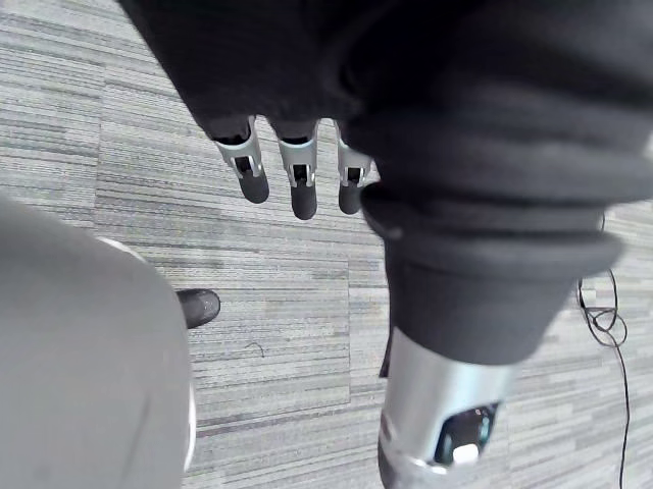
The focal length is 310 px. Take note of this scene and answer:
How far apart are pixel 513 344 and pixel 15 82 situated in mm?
739

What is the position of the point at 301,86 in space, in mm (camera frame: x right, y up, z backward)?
(-8, 40, -72)

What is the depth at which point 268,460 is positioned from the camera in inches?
22.63

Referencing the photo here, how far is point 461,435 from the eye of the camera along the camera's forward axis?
0.227ft

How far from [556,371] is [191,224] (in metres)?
1.070

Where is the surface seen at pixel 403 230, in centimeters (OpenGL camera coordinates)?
(1.4, 0.5, -6.2)

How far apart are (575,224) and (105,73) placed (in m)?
0.707

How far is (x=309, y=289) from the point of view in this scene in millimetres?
631

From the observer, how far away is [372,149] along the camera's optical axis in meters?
0.064

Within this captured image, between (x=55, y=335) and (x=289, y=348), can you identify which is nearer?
(x=55, y=335)

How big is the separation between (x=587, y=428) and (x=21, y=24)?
1662mm

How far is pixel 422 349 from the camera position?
6.7cm

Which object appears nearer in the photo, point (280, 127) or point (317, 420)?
point (280, 127)

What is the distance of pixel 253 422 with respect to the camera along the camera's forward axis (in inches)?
22.45

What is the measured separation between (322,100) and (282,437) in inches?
25.47

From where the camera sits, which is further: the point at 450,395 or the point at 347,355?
the point at 347,355

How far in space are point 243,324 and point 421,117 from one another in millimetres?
572

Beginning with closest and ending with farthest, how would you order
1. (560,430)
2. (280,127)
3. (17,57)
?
1. (280,127)
2. (17,57)
3. (560,430)

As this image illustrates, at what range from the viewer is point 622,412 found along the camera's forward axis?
106.3 cm

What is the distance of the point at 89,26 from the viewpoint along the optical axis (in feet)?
1.718

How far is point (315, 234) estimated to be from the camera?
0.646 m

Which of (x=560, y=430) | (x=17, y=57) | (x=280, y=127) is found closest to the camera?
(x=280, y=127)

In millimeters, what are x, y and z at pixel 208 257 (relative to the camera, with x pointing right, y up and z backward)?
(-225, -2, -559)
